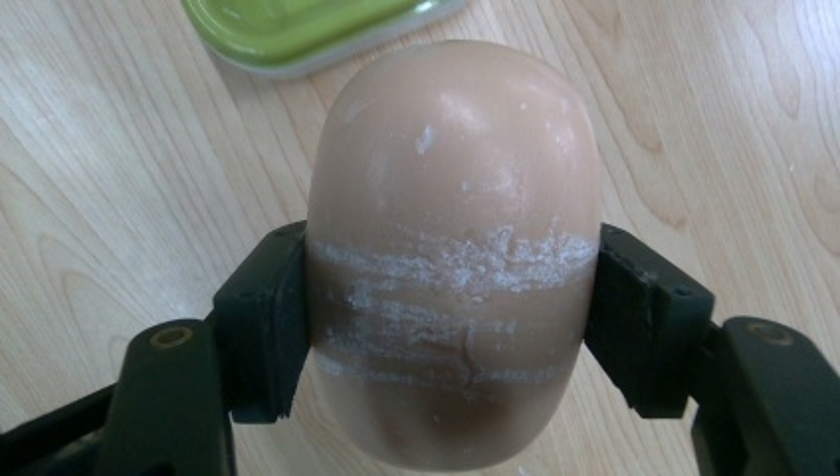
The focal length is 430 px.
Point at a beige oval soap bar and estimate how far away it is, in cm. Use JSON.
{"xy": [452, 227], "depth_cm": 6.2}
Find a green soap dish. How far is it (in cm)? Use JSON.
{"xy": [282, 36], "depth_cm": 11.5}
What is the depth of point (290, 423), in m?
0.18
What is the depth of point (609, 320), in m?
0.08
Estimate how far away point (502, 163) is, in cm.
6.1
